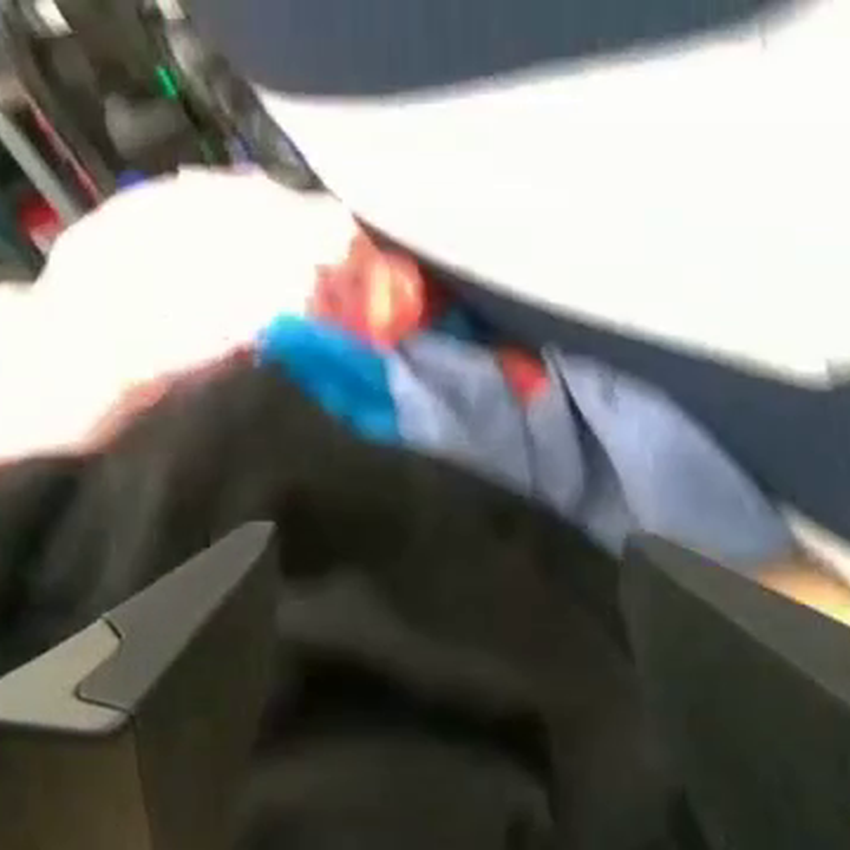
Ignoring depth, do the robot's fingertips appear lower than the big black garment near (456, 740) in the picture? No.
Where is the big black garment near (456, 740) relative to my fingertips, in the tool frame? 0.004 m right, 0.057 m down, 0.027 m forward.
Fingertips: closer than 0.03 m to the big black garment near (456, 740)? No.
